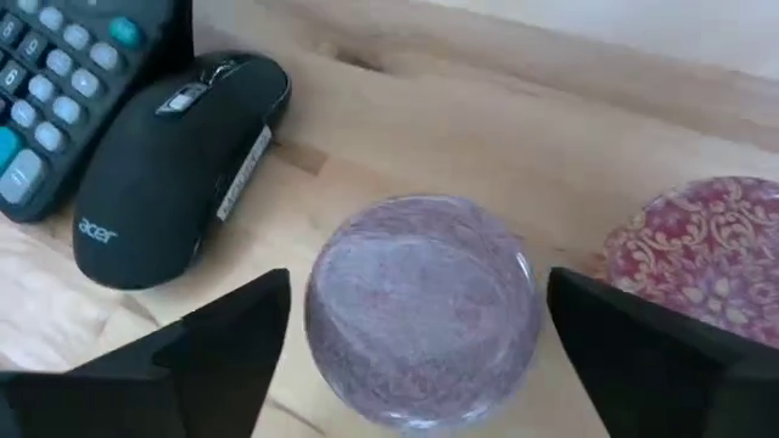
Question: If both were identical tools, which would look larger to this wrist camera, the mouse or the purple disc?
Answer: The purple disc.

Question: Going straight to the purple disc from the mouse, does the wrist move toward the image's right or left side?
Answer: Right.

Question: Interpolating halfway from the purple disc toward the mouse, is the new point to the left or right of where you started?
Answer: Left.

Question: Rebuilding this photo as paper cutout layers, should the purple disc be placed in front of the mouse?
Answer: Yes.

